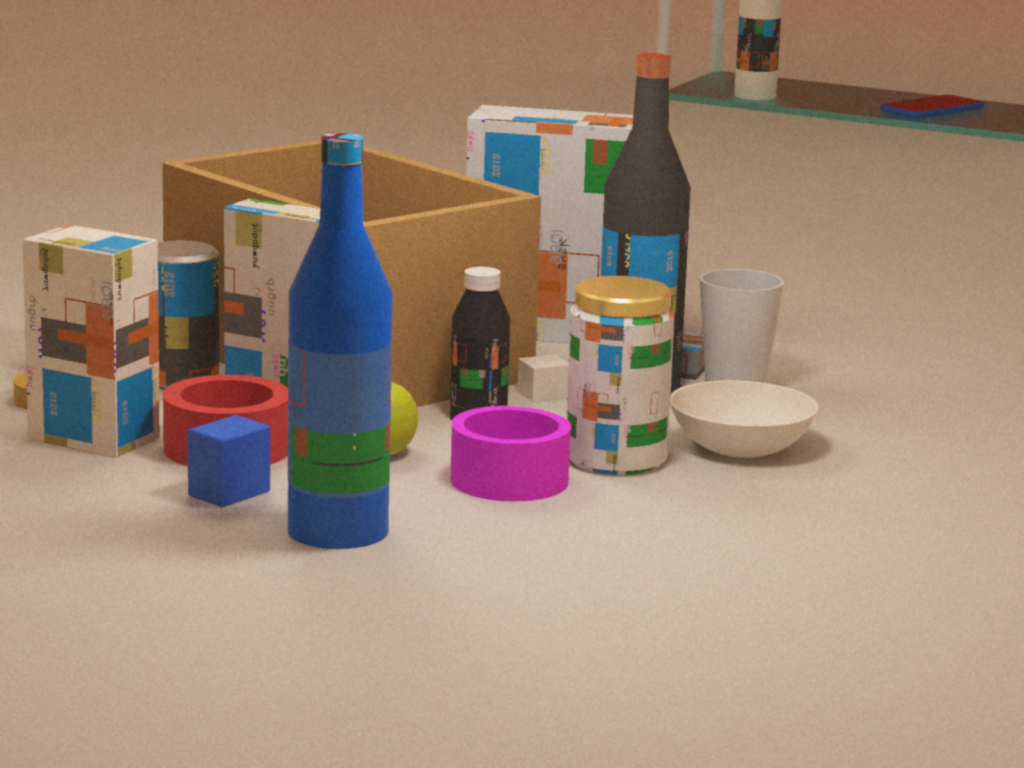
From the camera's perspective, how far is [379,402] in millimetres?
1815

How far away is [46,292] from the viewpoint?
6.568 feet

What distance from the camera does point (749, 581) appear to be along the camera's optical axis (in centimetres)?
179.6

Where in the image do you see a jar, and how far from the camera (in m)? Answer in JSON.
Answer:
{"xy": [620, 374], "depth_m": 1.977}

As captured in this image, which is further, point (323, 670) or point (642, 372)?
point (642, 372)

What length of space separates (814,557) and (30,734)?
2.032ft

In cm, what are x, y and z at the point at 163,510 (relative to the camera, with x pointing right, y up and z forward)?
(-26.7, -9.7, 190.0)

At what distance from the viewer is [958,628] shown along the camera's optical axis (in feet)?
5.66

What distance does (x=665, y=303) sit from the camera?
198.3 cm

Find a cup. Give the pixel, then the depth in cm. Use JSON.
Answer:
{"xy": [739, 323], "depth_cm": 217.7}

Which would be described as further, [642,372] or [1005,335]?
[1005,335]

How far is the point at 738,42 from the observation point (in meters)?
3.53

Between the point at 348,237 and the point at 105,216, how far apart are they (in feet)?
3.51

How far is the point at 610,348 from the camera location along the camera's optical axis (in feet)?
6.47

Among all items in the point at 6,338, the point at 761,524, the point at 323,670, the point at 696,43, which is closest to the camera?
the point at 323,670

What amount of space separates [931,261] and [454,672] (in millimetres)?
1235

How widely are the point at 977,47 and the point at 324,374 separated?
2528 millimetres

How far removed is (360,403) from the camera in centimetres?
180.4

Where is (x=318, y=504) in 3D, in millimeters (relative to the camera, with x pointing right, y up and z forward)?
(-142, -89, 1825)
